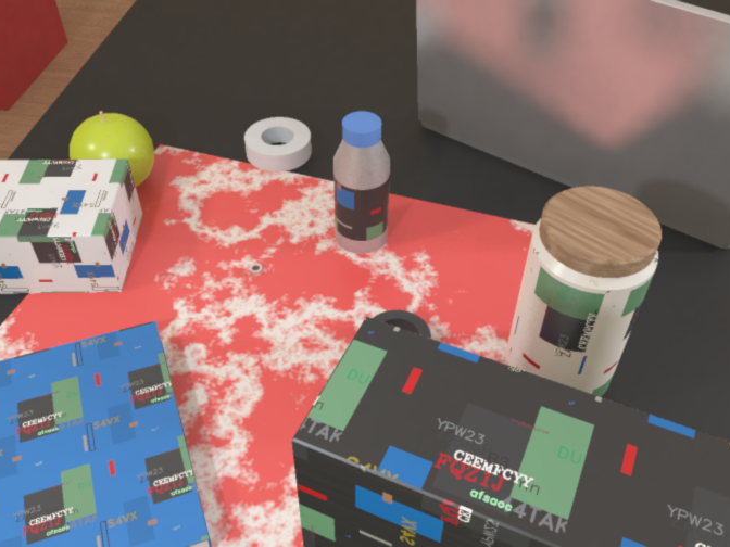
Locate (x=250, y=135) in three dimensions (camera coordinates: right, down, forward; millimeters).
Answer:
(-111, -134, 731)

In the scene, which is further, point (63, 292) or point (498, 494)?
point (63, 292)

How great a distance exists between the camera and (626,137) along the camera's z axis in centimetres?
63.0

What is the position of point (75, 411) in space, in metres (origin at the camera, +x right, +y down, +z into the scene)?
(-0.191, 0.092, 0.499)

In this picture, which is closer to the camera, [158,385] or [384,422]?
[384,422]

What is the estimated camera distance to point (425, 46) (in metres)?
0.70

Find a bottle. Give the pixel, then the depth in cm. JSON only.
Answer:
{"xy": [361, 185], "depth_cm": 59.0}

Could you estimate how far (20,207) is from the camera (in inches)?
23.04

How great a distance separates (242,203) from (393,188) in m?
0.14

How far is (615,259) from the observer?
1.409 ft

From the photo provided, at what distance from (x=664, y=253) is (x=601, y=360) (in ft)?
0.66

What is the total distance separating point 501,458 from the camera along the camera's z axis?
0.25m

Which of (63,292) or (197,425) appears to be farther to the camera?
(63,292)

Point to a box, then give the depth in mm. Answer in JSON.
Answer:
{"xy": [21, 227], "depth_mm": 570}

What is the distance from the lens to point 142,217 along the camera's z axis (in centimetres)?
67.3

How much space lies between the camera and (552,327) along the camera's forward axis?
0.48 m

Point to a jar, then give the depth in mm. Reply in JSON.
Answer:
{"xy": [583, 287], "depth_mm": 442}

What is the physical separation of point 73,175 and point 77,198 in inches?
1.22

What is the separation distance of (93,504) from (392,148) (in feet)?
1.45

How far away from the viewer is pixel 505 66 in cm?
65.6
